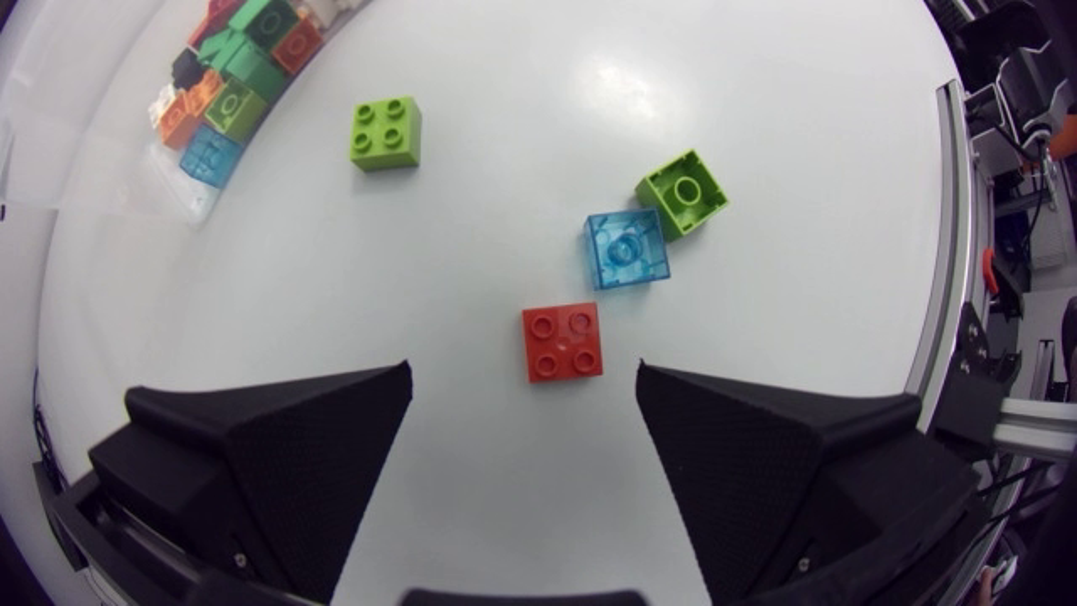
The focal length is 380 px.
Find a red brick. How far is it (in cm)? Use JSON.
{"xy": [564, 342], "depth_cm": 15.7}
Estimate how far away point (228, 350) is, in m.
0.178
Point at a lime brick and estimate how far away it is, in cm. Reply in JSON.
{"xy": [389, 132], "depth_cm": 16.5}
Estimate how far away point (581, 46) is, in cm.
18.9
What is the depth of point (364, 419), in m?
0.079
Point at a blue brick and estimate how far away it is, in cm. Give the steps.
Position in the image: (626, 251)
Edges: (620, 210), (631, 285)
Apparent size = √((631 − 620)² + (285 − 210)²) = 76 px
Real size ≈ 3.2 cm
Depth = focal length × real size / apparent size = 380 × 3.2 / 76 = 16.0 cm
